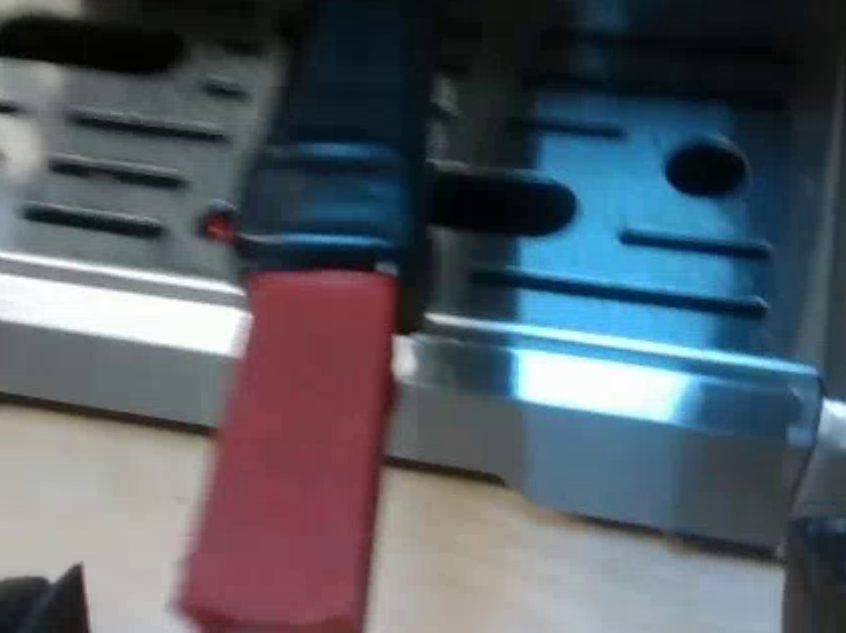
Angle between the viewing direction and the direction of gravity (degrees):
35
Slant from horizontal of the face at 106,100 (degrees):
1
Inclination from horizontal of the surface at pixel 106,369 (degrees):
80
